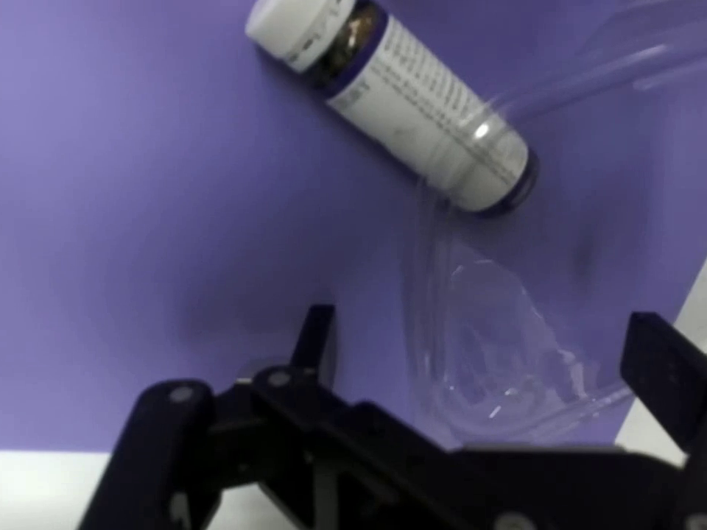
* **the lid at (511, 353) depth beyond the spot at pixel (144, 340):** 2.1 in
* **the spot at pixel (547, 336) depth beyond the spot at pixel (318, 346):** 2.7 in
* **the spot at pixel (619, 139) depth beyond the spot at pixel (257, 290):** 1.2 in
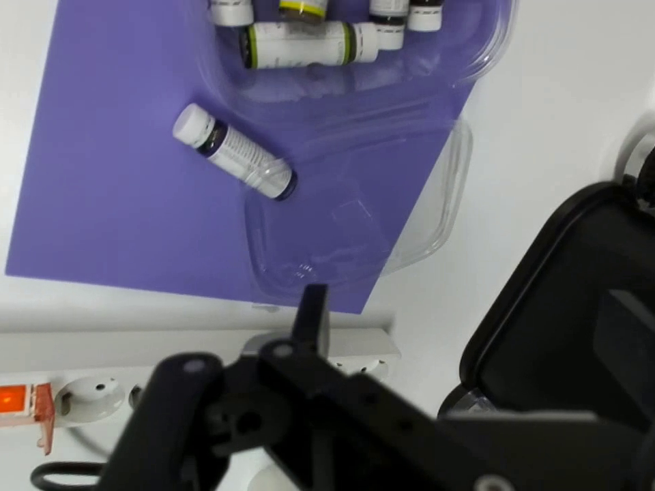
* **the spot at pixel (415, 335) depth beyond the spot at pixel (172, 421):** 16.1 in
* **the spot at pixel (558, 149) depth beyond the flat purple sheet at (117, 225):** 5.0 in
* **the spot at pixel (402, 55) depth beyond the spot at pixel (228, 20):** 2.9 in
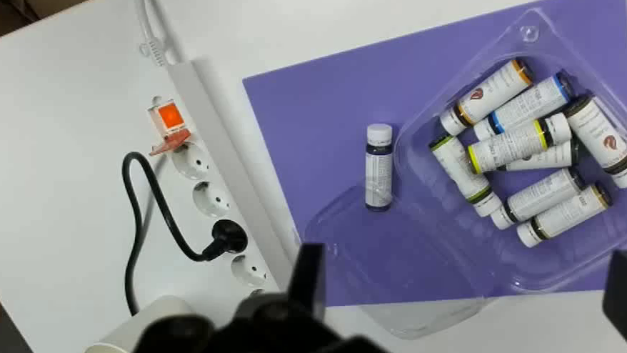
* **the lid at (404, 256) depth beyond the spot at pixel (475, 78):** 3.9 in
* **the spot at pixel (555, 331) depth beyond the unclosed pack at (624, 221):** 2.8 in
* **the spot at pixel (393, 349) depth beyond the purple sheet at (325, 117):** 3.6 in
